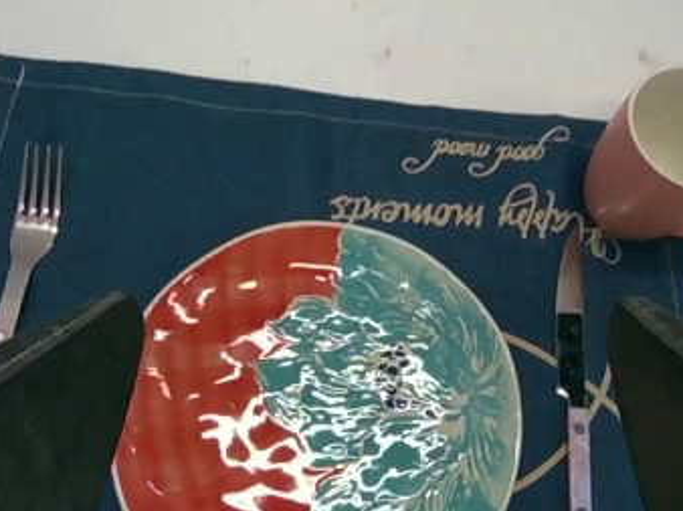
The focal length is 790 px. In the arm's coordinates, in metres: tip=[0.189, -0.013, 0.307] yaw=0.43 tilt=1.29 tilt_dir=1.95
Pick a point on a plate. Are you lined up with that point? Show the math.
Plate: pixel (316, 429)
Going straight down, the gripper lands at: (306, 465)
Gap right in the image ≈ 0.003 m
Gap up in the image ≈ 0.019 m
Image right, in the arm's axes = (cos(yaw), sin(yaw)) = (cos(0.43), sin(0.43)) = (0.909, 0.417)
Image up, in the arm's axes = (-sin(yaw), cos(yaw)) = (-0.417, 0.909)
Move = gap right × image right + gap up × image up = 0.003 × (0.909, 0.417) + 0.019 × (-0.417, 0.909) = (-0.005, 0.019) m
Target = tip + move = (0.189, -0.013) + (-0.005, 0.019) = (0.184, 0.006) m
Distance to move = √((-0.005)² + 0.019²) = 0.01965 m
Lined up (within 0.02 m)? 0.01965 < 0.02, so yes
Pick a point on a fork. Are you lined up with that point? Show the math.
Fork: pixel (25, 237)
Going straight down, the gripper lands at: (306, 465)
Gap right in the image ≈ -0.166 m
Gap up in the image ≈ 0.122 m
Image right, in the arm's axes = (cos(yaw), sin(yaw)) = (cos(0.43), sin(0.43)) = (0.909, 0.417)
Image up, in the arm's axes = (-sin(yaw), cos(yaw)) = (-0.417, 0.909)
Move = gap right × image right + gap up × image up = -0.166 × (0.909, 0.417) + 0.122 × (-0.417, 0.909) = (-0.202, 0.042) m
Target = tip + move = (0.189, -0.013) + (-0.202, 0.042) = (-0.013, 0.029) m
Distance to move = √((-0.202)² + 0.042²) = 0.206 m
Lined up (within 0.02 m)? 0.206 ≥ 0.02, so no
